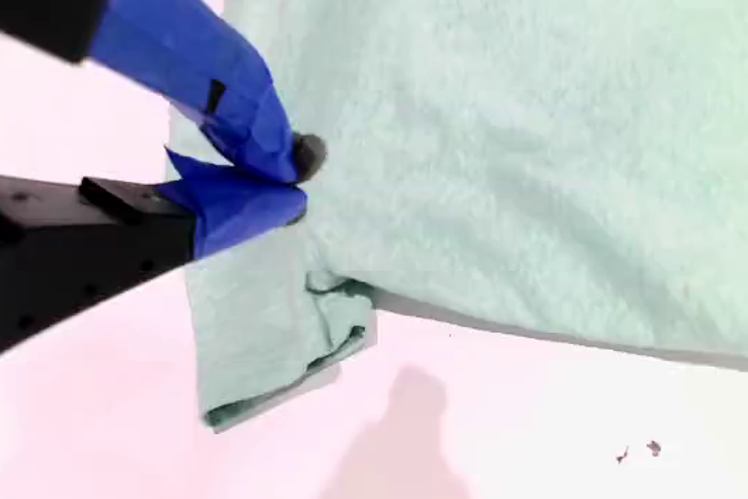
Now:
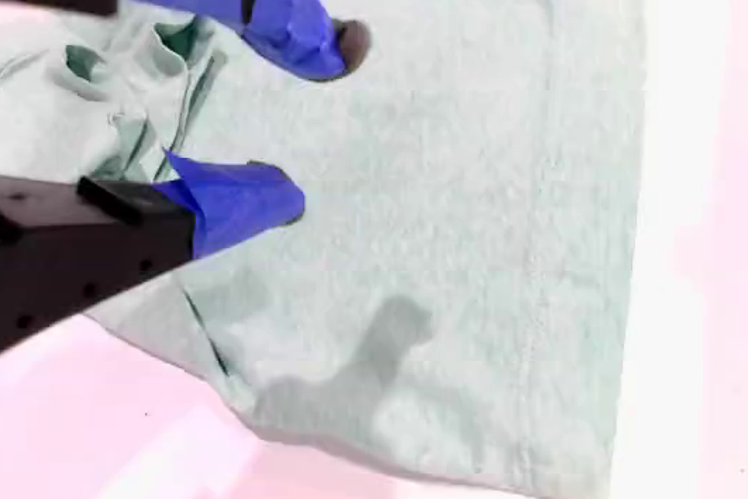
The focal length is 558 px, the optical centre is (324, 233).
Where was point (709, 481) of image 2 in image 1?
out of view
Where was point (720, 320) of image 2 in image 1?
out of view
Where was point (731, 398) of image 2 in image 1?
out of view
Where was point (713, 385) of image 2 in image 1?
out of view
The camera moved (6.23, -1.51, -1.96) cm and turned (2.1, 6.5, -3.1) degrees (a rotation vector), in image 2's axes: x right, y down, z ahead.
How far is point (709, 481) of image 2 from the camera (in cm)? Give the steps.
Same point in image 1: out of view, so can't triangulate
Estimated depth ~ 9.7 cm
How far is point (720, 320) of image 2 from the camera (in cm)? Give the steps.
Same point in image 1: out of view, so can't triangulate
Estimated depth ~ 10.3 cm
